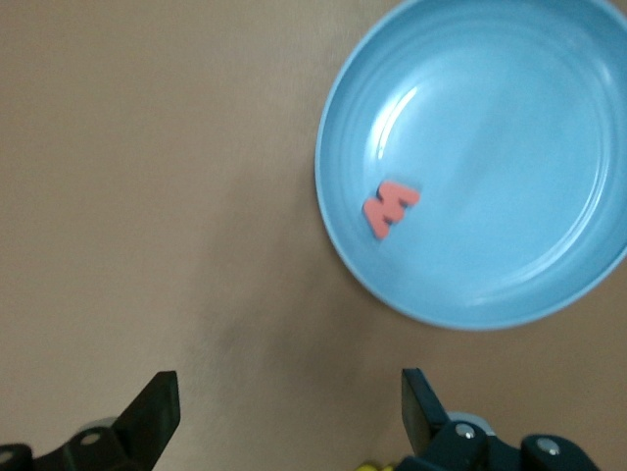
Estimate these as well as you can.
Question: how much sideways and how much vertical for the gripper to target the blue plate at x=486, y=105
(in cm) A rough figure will do.
Answer: Right: 11 centimetres, up: 13 centimetres

Question: Tell me how much farther the gripper must advance to line up with the blue plate. (in cm) A rough figure will do.
Answer: Roughly 8 centimetres

